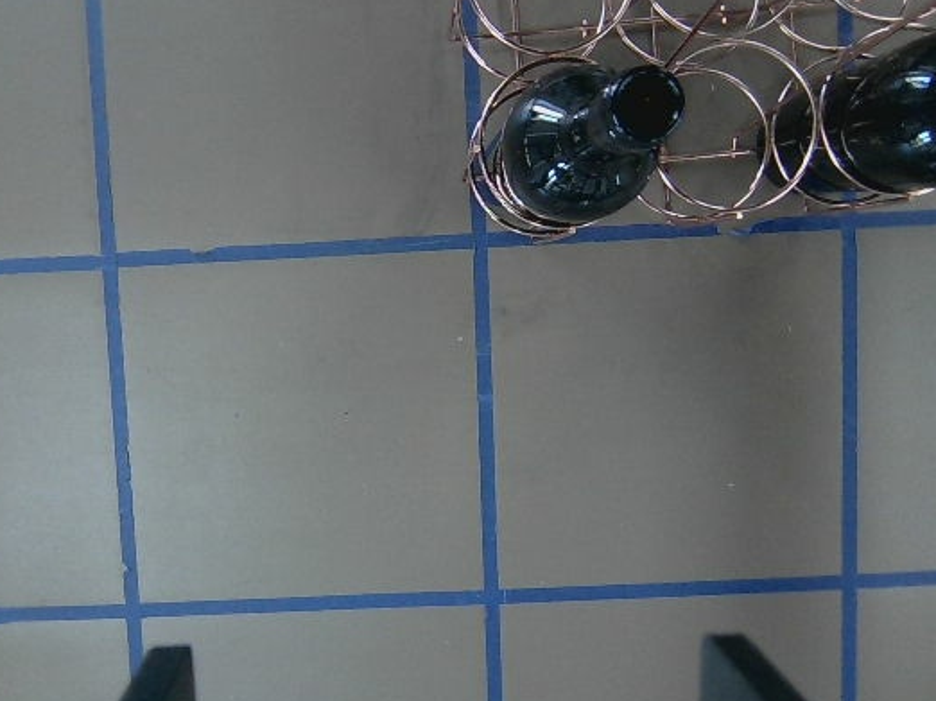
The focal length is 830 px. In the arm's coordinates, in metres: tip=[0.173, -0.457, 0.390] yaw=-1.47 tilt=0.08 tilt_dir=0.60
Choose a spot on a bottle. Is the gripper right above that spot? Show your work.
Bottle: at (578, 153)
Spot straight below the gripper: (423, 423)
Error right in the picture ~ 0.066 m
Error up in the picture ~ 0.136 m
Picture right, in the arm's axes = (cos(yaw), sin(yaw)) = (cos(-1.47), sin(-1.47)) = (0.101, -0.995)
Picture up, in the arm's axes = (-sin(yaw), cos(yaw)) = (0.995, 0.101)
Move = error right * picture right + error up * picture up = 0.066 * (0.101, -0.995) + 0.136 * (0.995, 0.101) = (0.142, -0.052) m
New position = tip + move = (0.173, -0.457) + (0.142, -0.052) = (0.315, -0.509) m
Length of the move = sqrt(0.142**2 + (-0.052)**2) = 0.151 m
Lined up (within 0.02 m)? 0.151 >= 0.02, so no
